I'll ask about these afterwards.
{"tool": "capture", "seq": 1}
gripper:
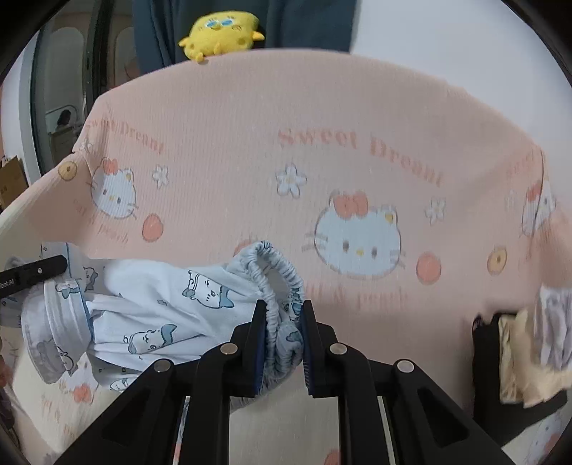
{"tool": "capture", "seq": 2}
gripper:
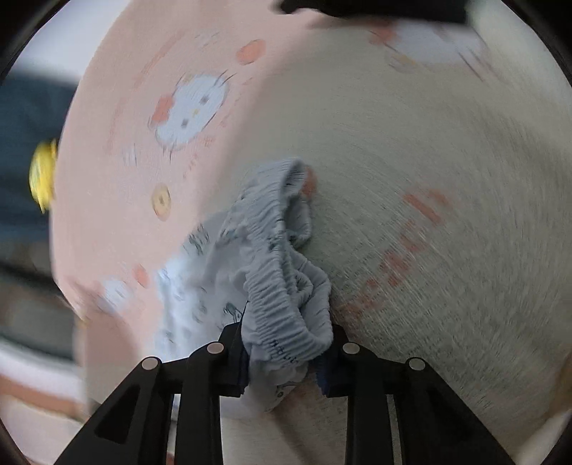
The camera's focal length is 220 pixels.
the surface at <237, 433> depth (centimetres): 13.5
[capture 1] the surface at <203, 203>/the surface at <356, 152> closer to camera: surface at <356, 152>
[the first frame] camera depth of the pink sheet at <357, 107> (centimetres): 35.8
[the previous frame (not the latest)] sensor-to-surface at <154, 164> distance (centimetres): 44.9
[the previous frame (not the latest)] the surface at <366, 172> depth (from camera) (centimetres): 38.4
